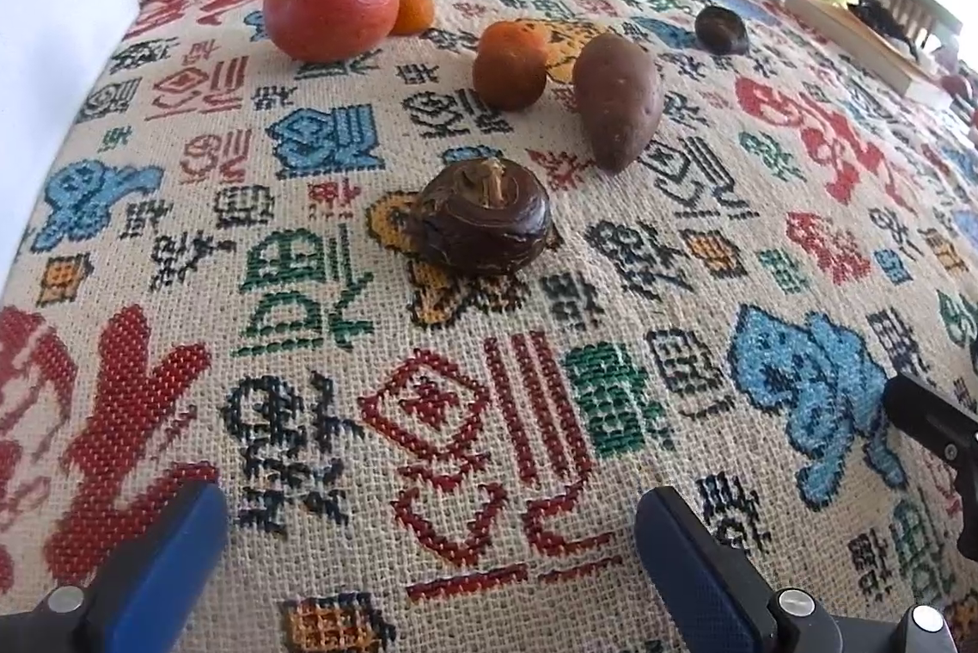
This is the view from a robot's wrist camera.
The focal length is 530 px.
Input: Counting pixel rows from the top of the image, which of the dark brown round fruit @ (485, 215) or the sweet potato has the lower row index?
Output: The sweet potato.
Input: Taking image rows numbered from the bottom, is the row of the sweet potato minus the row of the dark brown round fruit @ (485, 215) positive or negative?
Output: Positive.
